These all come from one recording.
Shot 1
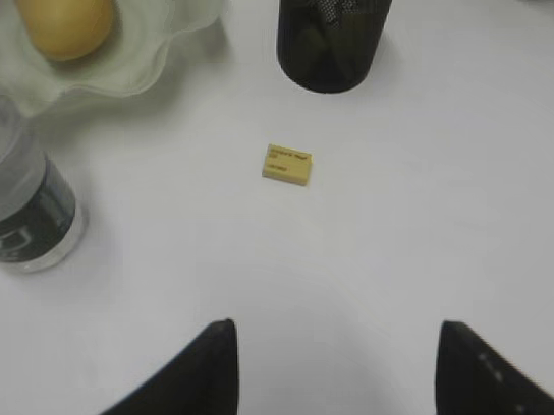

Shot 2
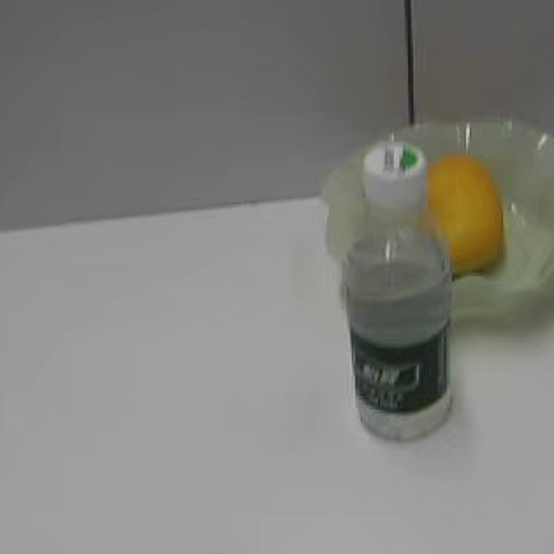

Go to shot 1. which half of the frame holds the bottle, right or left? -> Left.
